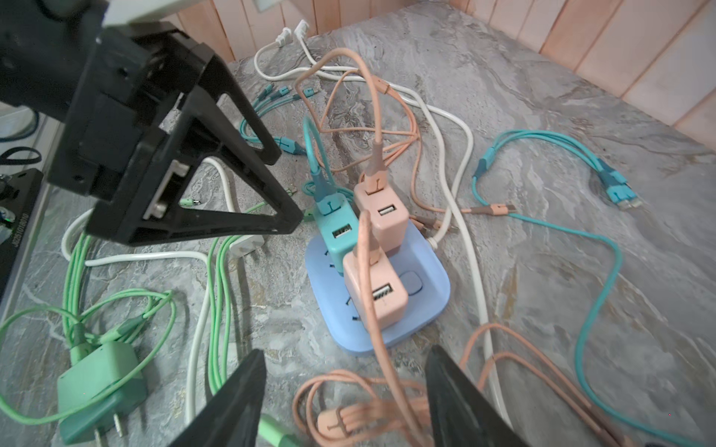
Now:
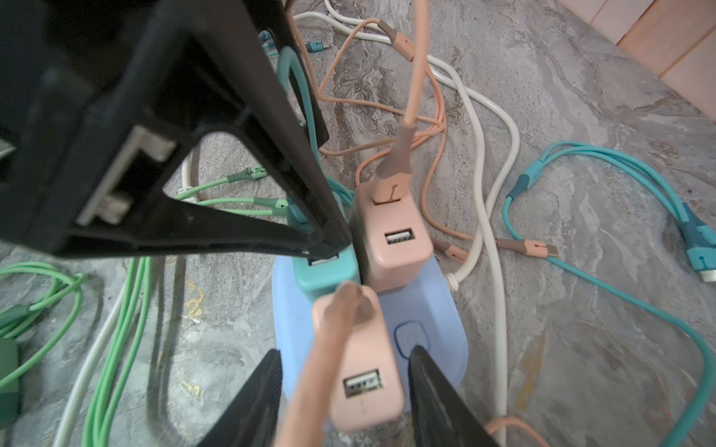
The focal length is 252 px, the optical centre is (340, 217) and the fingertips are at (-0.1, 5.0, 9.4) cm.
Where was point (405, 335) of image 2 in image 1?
[406, 279]
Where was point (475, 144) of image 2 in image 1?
[438, 144]
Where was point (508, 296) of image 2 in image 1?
[486, 246]
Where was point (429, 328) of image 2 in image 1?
[421, 274]
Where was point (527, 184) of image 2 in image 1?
[485, 166]
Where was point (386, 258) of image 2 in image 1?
[381, 224]
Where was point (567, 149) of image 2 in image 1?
[511, 135]
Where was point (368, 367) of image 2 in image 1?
[383, 283]
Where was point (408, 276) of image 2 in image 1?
[399, 238]
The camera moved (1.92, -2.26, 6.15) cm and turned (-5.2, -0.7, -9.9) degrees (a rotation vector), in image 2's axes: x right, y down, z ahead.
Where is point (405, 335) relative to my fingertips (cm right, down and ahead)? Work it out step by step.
Same point in image 1: (406, 279)
Lens distortion: small
With the camera's turn undone = (406, 279) rotated by (5.2, 0.7, 9.9) degrees = (398, 266)
Parallax in y = 266 - 335 = -69 px
Pixels from centre = 266 - 217 = 49 px
Depth = (focal length * move down - pixels from centre * move ahead) / parallax = (252 * (-2.26) - 49 * 6.15) / (-69) = (-569.52 - 301.35) / (-69) = -870.87 / (-69) = 12.6 cm
Right of the camera: about 3.3 cm
Down from the camera: about 5.6 cm
Offset = (right, down, depth) - fingertips = (3.3, 5.6, 12.6) - (-0.1, 5.0, 9.4) = (3.4, 0.6, 3.2) cm
If I closed now, would that point be between the fingertips? no
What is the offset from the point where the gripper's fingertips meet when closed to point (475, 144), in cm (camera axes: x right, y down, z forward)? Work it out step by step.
Same point in image 1: (438, 144)
Lens distortion: small, but non-square pixels can throw off triangulation
Estimated depth: about 22.9 cm
Right of the camera: about 12.4 cm
Down from the camera: about -6.3 cm
Offset = (right, down, depth) - fingertips = (12.4, -6.3, 22.9) - (-0.1, 5.0, 9.4) = (12.5, -11.3, 13.5) cm
If I closed now, would that point be between the fingertips? no
